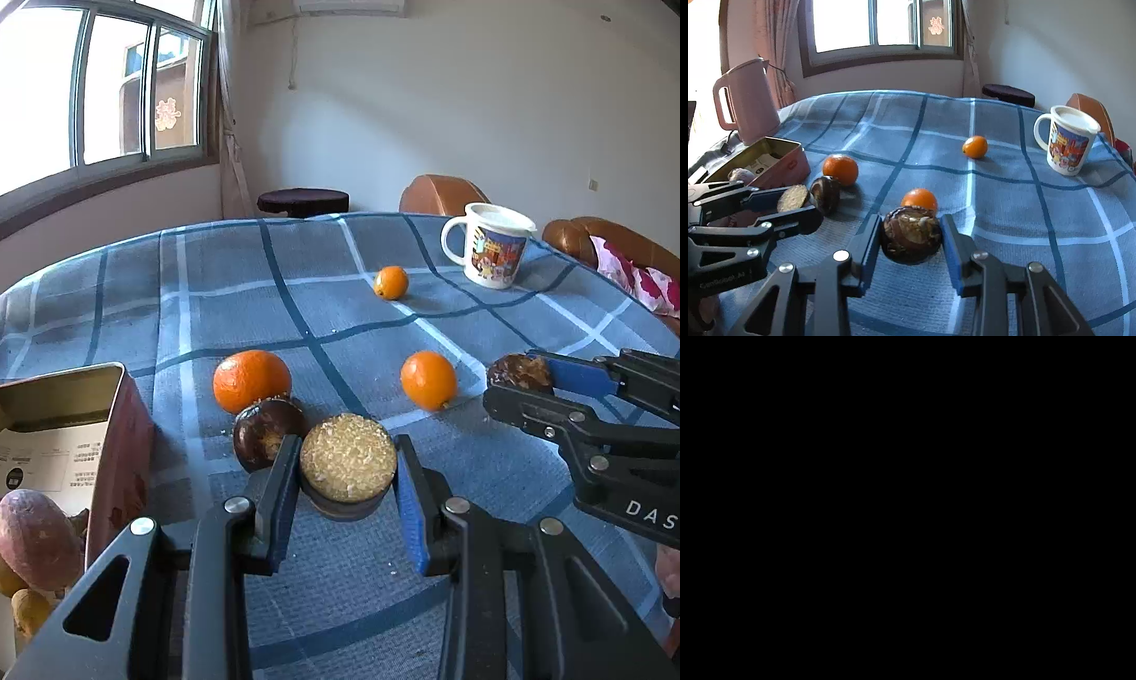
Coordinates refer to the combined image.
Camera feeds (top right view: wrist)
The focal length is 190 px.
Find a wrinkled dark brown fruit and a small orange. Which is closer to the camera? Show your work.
Wrinkled dark brown fruit: pixel (910, 238), depth ≈ 10.1 cm
Small orange: pixel (974, 147), depth ≈ 27.4 cm
Compare the depths: 10.1 < 27.4
Answer: wrinkled dark brown fruit
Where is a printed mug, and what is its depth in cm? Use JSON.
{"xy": [1068, 142], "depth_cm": 20.9}
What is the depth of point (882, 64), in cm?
135.1
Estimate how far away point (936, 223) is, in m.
0.11
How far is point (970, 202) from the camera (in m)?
0.20
